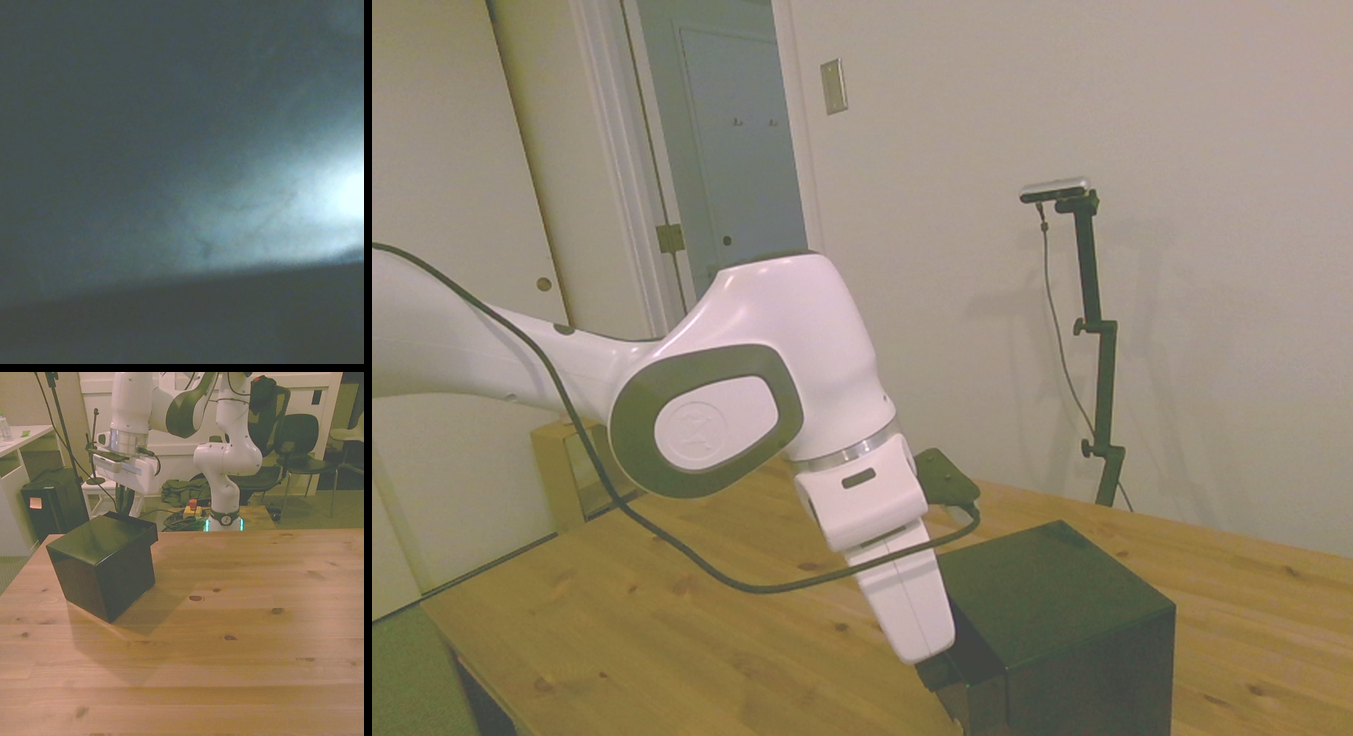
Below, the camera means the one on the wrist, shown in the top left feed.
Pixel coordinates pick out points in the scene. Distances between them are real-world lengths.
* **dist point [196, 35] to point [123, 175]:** 1 inch
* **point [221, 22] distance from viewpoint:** 5 inches
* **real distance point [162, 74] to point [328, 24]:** 1 inch
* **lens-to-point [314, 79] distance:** 6 inches
